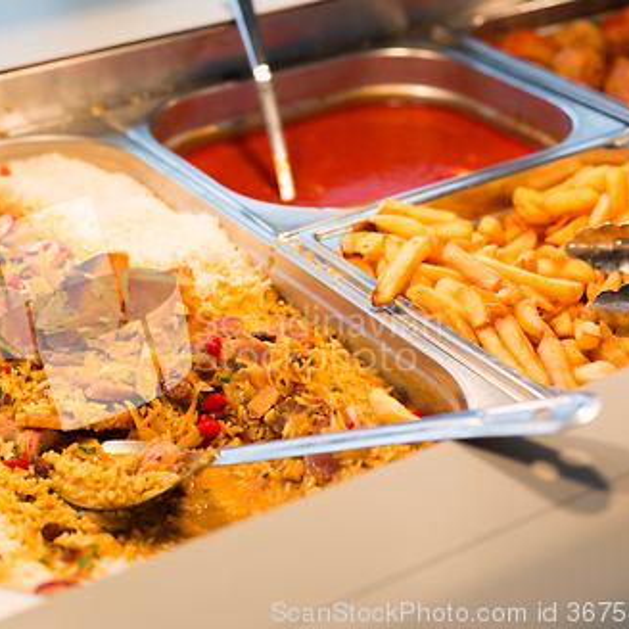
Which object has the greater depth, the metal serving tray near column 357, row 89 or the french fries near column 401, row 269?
metal serving tray
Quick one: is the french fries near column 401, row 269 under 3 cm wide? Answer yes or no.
yes
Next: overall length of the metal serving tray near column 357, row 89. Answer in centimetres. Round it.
36
